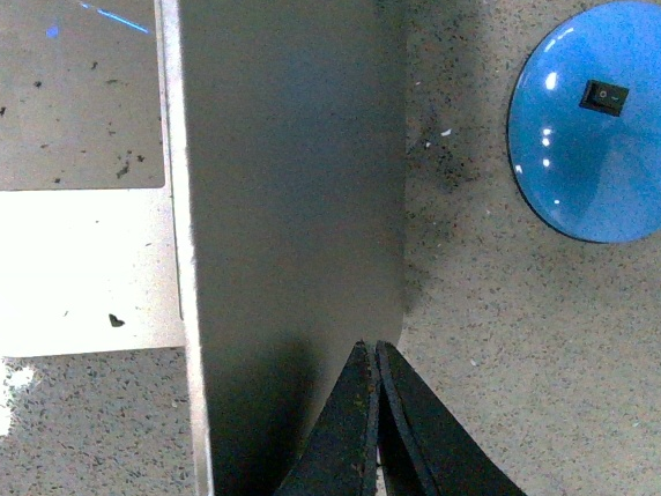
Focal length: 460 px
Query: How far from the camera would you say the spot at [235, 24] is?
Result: 2.8 inches
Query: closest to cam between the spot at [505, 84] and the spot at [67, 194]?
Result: the spot at [67, 194]
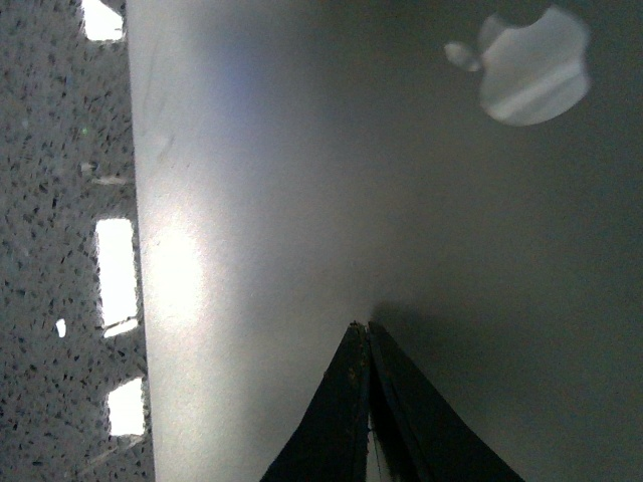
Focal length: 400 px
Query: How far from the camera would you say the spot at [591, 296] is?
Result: 4.2 inches
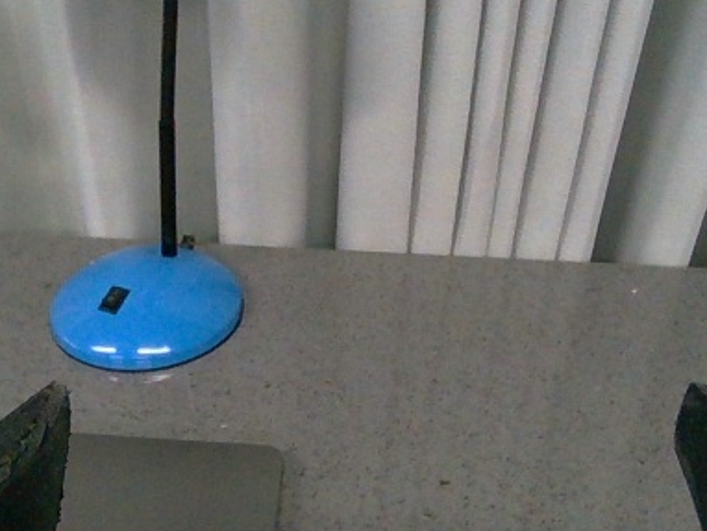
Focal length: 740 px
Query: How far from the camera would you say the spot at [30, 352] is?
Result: 19.8 inches
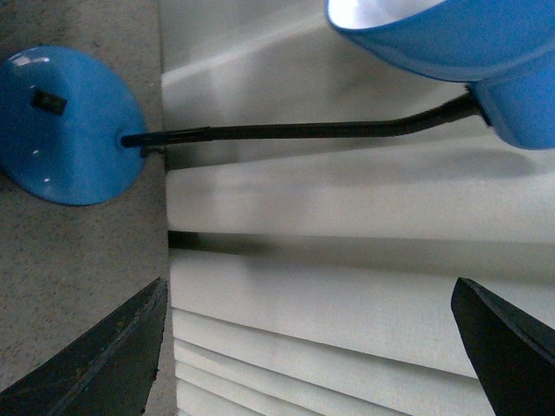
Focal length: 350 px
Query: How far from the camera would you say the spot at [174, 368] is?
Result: 16.4 inches
